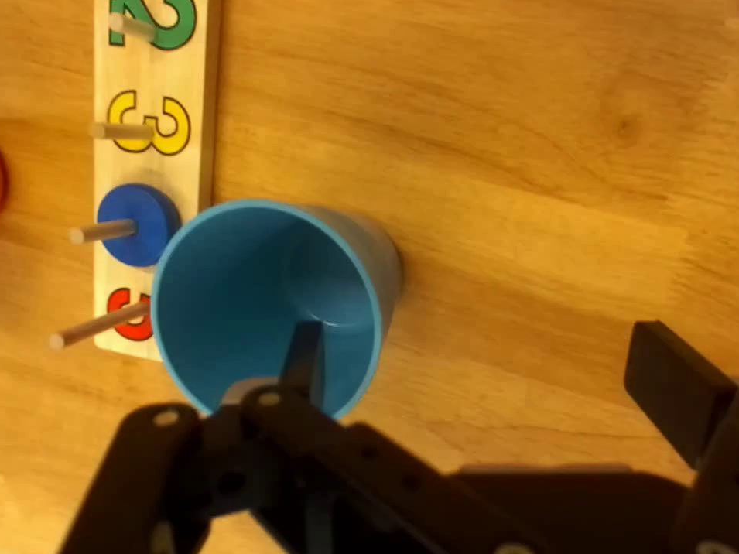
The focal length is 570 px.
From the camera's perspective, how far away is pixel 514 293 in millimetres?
236

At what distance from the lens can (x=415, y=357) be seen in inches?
9.98

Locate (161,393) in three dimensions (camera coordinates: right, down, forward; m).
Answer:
(-0.108, 0.060, 0.296)

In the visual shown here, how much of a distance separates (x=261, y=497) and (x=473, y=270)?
0.15 m

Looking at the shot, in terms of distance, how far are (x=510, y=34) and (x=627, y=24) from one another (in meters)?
0.04

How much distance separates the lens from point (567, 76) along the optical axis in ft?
0.70

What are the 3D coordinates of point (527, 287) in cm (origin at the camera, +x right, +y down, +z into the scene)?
(6.5, 0.4, 23.4)

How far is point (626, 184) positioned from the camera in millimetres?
217

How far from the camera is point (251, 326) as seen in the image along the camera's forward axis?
23.2cm

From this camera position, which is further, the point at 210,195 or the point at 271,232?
the point at 210,195

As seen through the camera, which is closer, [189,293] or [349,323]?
[189,293]

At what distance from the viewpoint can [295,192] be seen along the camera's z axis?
254 millimetres

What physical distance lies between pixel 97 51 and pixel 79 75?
0.080ft

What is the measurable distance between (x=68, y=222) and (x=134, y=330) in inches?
2.62

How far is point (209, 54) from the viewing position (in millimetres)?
244

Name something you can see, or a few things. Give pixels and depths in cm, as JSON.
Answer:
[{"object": "board", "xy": [156, 169], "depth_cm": 25.8}, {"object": "peg", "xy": [103, 231], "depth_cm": 23.7}]

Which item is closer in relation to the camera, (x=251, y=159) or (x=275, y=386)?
(x=275, y=386)

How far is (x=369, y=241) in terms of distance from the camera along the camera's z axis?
0.20 meters
